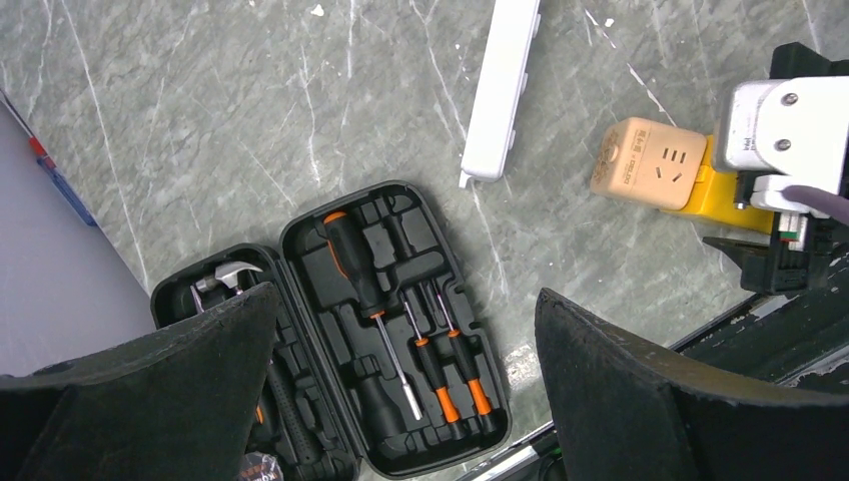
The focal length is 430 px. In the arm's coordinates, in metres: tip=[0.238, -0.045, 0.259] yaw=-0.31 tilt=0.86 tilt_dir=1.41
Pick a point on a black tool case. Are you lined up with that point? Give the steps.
Black tool case: at (348, 408)
Spot straight below the gripper: (464, 252)
Error right in the picture ≈ -0.104 m
Error up in the picture ≈ -0.145 m
Picture right, in the arm's axes = (cos(yaw), sin(yaw)) = (cos(-0.31), sin(-0.31)) = (0.952, -0.305)
Picture up, in the arm's axes = (-sin(yaw), cos(yaw)) = (0.305, 0.952)
Move = error right × picture right + error up × picture up = -0.104 × (0.952, -0.305) + (-0.145) × (0.305, 0.952) = (-0.143, -0.106) m
New position = tip + move = (0.238, -0.045) + (-0.143, -0.106) = (0.095, -0.151) m
Length of the move = √((-0.143)² + (-0.106)²) = 0.178 m
Lined up (within 0.02 m)? 0.178 ≥ 0.02, so no
